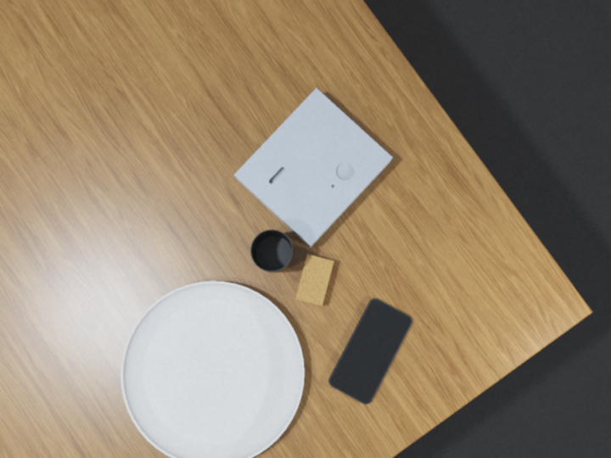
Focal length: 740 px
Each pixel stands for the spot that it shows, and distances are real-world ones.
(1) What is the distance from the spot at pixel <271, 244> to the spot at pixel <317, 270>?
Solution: 0.081 m
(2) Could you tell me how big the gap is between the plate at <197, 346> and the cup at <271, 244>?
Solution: 0.033 m
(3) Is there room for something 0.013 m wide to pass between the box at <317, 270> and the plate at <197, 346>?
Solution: Yep
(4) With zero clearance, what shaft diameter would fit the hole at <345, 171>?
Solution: 0.027 m
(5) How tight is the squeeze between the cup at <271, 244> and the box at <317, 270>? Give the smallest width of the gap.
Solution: 0.019 m
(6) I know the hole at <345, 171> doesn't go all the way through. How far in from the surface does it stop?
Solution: 0.004 m
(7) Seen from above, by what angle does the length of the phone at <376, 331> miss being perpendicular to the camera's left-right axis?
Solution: 28 deg
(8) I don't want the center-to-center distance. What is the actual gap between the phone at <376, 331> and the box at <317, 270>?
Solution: 0.059 m
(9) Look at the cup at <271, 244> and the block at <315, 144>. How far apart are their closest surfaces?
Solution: 0.014 m
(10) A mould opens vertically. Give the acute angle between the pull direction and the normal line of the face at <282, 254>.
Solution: 0 deg
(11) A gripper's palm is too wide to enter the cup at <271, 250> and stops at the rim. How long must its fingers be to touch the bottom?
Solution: 0.087 m
